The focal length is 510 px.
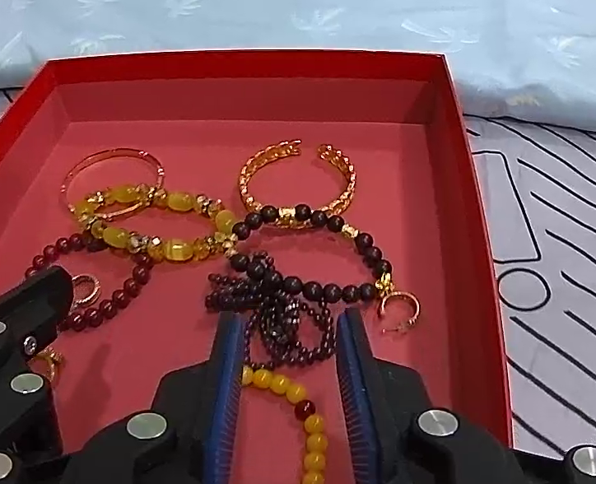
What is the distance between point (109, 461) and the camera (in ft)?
0.23

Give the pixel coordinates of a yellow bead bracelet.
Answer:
[296,462]

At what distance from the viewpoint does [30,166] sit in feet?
0.89

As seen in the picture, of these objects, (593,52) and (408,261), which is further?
(593,52)

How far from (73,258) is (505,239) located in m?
0.21

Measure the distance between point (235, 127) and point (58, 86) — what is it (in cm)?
11.8

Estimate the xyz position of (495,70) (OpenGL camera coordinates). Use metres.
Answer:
(0.116, 0.098, -0.270)

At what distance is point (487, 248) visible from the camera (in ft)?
0.55

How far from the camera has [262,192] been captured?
259mm

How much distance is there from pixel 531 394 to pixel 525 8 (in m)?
0.28

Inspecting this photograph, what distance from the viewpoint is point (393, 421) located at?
0.284 ft

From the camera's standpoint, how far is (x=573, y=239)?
227mm

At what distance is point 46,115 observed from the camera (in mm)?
280

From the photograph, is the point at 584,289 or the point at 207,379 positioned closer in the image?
the point at 207,379

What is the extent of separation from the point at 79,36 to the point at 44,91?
0.06 metres

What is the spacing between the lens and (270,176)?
26.6cm

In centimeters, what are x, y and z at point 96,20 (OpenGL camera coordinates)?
(-14.7, 15.9, -32.7)

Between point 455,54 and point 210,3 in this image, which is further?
point 210,3
